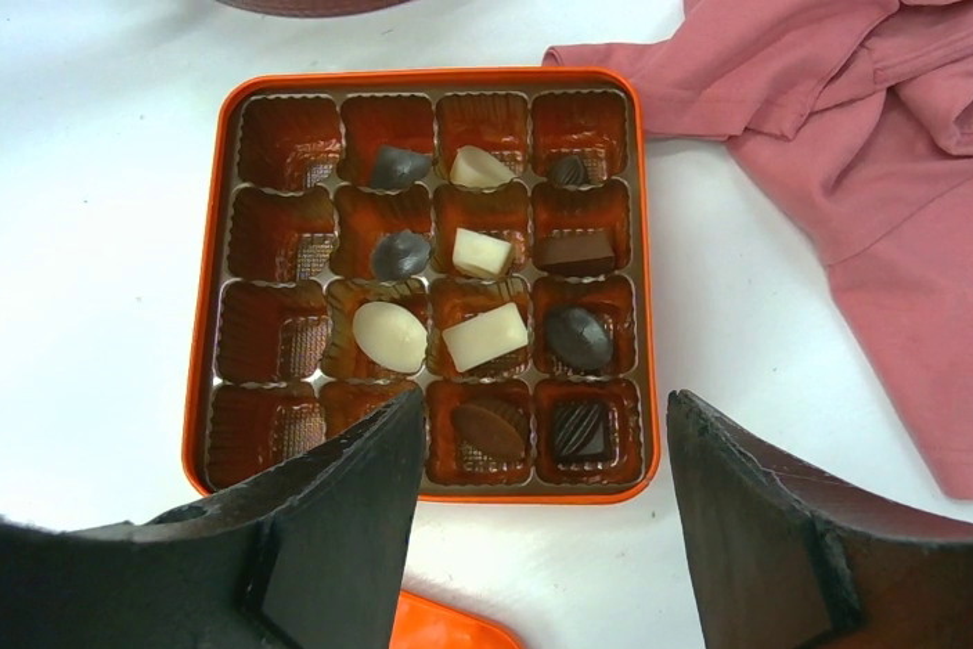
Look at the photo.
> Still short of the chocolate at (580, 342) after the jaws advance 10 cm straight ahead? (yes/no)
No
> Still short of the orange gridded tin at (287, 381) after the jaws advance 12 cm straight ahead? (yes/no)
No
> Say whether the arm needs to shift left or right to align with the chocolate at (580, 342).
Right
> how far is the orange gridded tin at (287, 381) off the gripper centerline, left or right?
10.9 cm to the left
